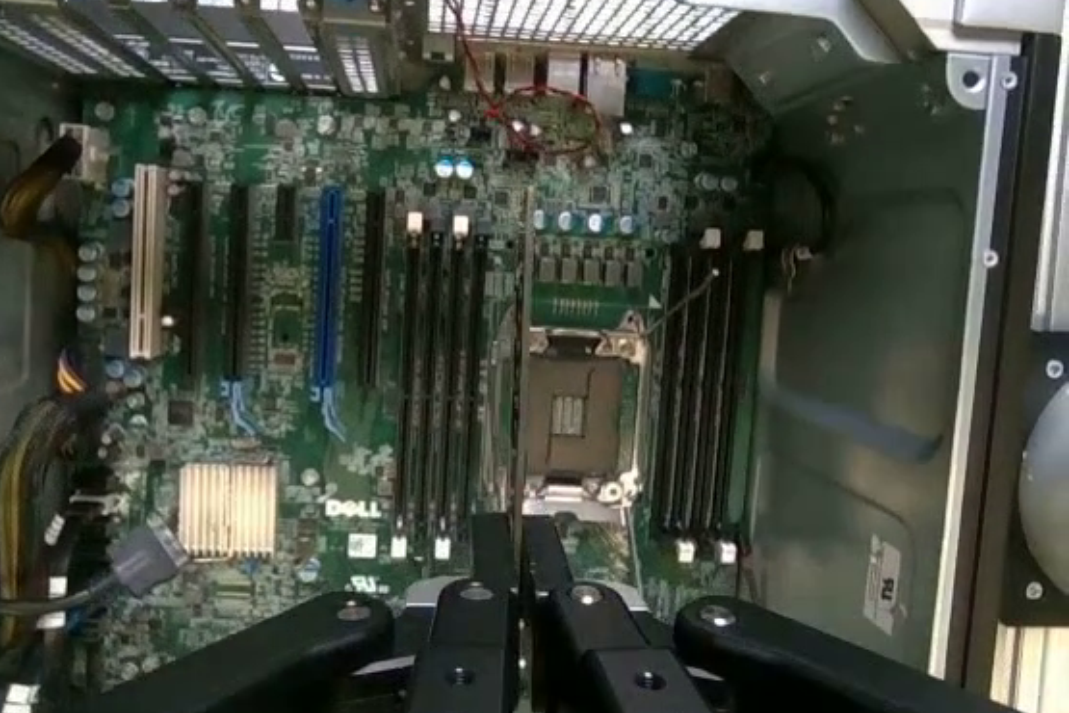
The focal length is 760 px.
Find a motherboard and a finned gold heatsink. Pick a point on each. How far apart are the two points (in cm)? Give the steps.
Motherboard: at (282, 293), depth ≈ 35.4 cm
Finned gold heatsink: at (226, 505), depth ≈ 35.8 cm
Offset in the image plane ≈ 10.4 cm
Depth offset = 35.8 - 35.4 = 0.4 cm
Total distance = sqrt(offset in the image plane^2 + depth offset^2) = sqrt(10.4^2 + 0.4^2) = 10.4 cm
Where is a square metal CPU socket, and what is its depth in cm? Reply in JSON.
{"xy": [578, 424], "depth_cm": 36.6}
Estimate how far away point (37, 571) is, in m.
0.288
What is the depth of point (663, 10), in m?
0.268
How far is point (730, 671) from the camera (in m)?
0.096
